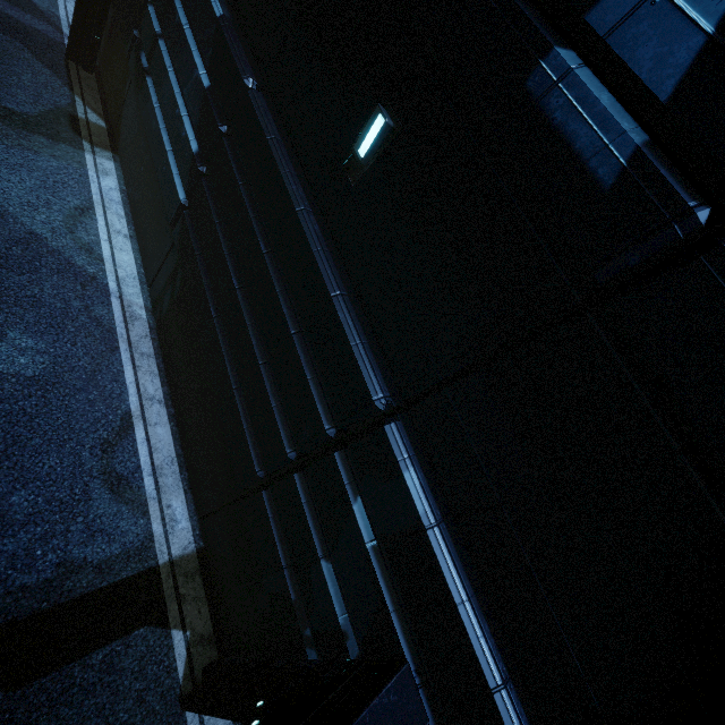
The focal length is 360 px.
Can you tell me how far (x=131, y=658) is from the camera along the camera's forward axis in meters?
6.10

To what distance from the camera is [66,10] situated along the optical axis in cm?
1284

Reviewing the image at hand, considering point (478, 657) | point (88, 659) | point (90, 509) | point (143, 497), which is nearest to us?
point (478, 657)

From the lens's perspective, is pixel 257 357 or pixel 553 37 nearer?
pixel 553 37

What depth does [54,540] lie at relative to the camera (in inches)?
243

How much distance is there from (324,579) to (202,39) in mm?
9884

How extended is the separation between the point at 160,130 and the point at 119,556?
9.17 m

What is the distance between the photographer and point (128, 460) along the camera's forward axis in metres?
7.46

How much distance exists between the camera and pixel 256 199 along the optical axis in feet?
19.4

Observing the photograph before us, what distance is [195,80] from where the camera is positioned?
287 inches

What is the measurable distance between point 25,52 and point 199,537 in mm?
14754

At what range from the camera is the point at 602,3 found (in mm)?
2809

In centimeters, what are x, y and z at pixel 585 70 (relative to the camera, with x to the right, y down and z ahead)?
(180, -236, 293)

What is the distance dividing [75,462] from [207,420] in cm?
243

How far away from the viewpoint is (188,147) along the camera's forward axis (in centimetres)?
752

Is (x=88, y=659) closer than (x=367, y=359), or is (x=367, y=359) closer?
(x=367, y=359)

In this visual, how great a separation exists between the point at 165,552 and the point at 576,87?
9.19 meters

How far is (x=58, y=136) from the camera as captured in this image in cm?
1009

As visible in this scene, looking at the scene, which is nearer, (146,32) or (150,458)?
(150,458)

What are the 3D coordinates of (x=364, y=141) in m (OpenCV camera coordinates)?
(0.02, -2.76, 4.52)

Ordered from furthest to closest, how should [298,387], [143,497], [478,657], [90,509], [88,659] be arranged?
1. [143,497]
2. [90,509]
3. [88,659]
4. [298,387]
5. [478,657]

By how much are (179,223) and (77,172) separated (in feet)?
16.2

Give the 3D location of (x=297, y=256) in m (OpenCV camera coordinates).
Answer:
(-0.94, -1.53, 5.23)
